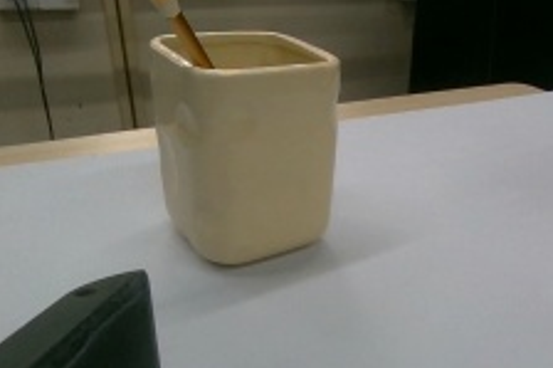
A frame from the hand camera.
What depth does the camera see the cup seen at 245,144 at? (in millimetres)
roughly 260 mm
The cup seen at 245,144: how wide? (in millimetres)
roughly 93 mm
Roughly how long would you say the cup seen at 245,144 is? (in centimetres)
roughly 13.7 cm
